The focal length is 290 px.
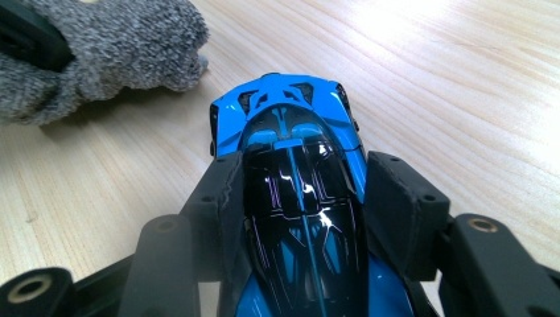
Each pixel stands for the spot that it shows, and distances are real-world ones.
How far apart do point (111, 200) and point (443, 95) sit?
0.614 ft

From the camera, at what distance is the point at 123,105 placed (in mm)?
178

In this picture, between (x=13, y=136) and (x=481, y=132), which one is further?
(x=13, y=136)

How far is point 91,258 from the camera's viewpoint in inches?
5.06

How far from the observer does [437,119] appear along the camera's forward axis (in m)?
0.15

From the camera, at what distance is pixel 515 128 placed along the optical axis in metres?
0.15

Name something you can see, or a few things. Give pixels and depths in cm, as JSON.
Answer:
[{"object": "blue toy car", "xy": [291, 124], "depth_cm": 10.9}]

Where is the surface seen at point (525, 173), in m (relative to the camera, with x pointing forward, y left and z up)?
(0.134, -0.116, -0.007)

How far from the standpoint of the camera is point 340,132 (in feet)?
0.35

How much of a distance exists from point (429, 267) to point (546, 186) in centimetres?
10.4

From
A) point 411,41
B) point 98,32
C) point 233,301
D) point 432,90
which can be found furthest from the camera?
point 411,41

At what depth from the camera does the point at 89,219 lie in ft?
0.45

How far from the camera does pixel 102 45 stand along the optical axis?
0.13m

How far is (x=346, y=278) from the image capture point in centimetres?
7.5

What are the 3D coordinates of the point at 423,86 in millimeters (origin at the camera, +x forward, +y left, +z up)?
(167, -84, 42)

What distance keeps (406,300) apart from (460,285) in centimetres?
1.6

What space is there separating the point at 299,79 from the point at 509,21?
162mm

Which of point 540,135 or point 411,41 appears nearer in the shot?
point 540,135
